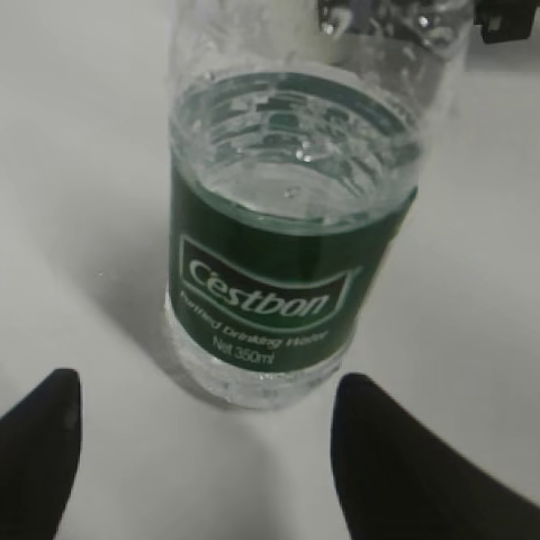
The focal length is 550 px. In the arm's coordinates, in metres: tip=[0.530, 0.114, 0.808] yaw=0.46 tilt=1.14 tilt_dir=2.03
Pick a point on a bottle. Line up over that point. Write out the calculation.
Bottle: pixel (276, 258)
Where the gripper would land: (210, 482)
Gap right in the image ≈ 0.013 m
Gap up in the image ≈ 0.017 m
Image right, in the arm's axes = (cos(yaw), sin(yaw)) = (cos(0.46), sin(0.46)) = (0.896, 0.444)
Image up, in the arm's axes = (-sin(yaw), cos(yaw)) = (-0.444, 0.896)
Move = gap right × image right + gap up × image up = 0.013 × (0.896, 0.444) + 0.017 × (-0.444, 0.896) = (0.004, 0.021) m
Goal = tip + move = (0.530, 0.114) + (0.004, 0.021) = (0.534, 0.135) m
Distance to move = √(0.004² + 0.021²) = 0.021 m
Lined up to begin with (within 0.02 m)? 0.021 ≥ 0.02, so no
